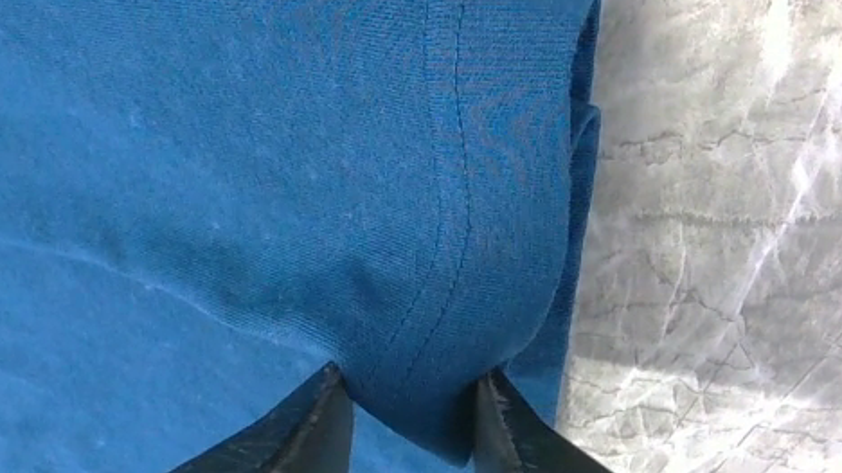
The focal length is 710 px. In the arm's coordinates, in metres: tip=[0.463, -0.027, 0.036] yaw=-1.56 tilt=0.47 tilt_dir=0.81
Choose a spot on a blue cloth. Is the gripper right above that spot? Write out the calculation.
Blue cloth: at (152, 186)
Spot straight below the gripper: (410, 377)
Offset right in the picture ≈ -0.069 m
Offset up in the picture ≈ 0.029 m
Picture right, in the arm's axes = (cos(yaw), sin(yaw)) = (cos(-1.56), sin(-1.56)) = (0.011, -1.000)
Picture up, in the arm's axes = (-sin(yaw), cos(yaw)) = (1.000, 0.011)
Move = offset right × picture right + offset up × picture up = -0.069 × (0.011, -1.000) + 0.029 × (1.000, 0.011) = (0.028, 0.069) m
Target = tip + move = (0.463, -0.027) + (0.028, 0.069) = (0.491, 0.042) m
Length of the move = √(0.028² + 0.069²) = 0.074 m
Lined up (within 0.02 m)? 0.074 ≥ 0.02, so no
